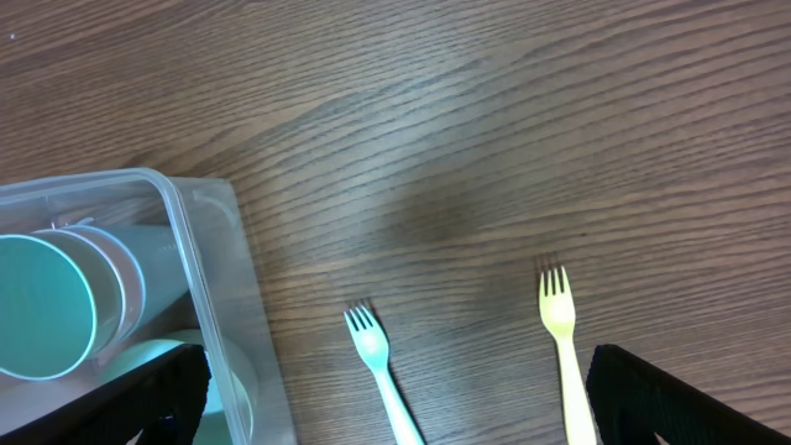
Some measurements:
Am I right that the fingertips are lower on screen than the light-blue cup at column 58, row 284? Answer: yes
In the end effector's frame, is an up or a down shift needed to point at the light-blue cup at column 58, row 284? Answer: down
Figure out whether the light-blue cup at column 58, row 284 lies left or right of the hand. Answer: left
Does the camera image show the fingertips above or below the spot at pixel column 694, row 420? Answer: above
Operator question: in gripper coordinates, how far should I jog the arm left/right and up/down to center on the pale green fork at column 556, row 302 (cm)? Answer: right 12.3 centimeters, down 11.0 centimeters
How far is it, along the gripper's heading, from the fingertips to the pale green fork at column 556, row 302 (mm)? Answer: 178 millimeters
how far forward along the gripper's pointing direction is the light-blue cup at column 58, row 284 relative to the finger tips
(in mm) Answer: 103 millimeters
